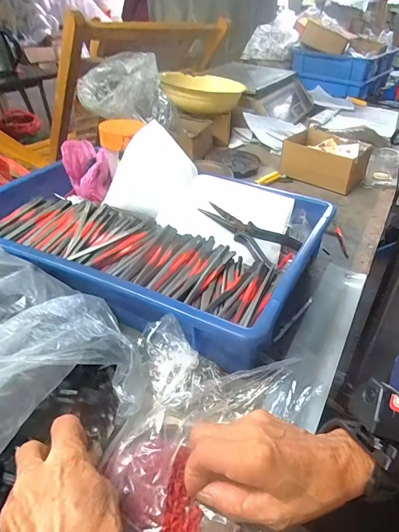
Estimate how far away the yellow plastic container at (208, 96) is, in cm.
83.1
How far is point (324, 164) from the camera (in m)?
0.694
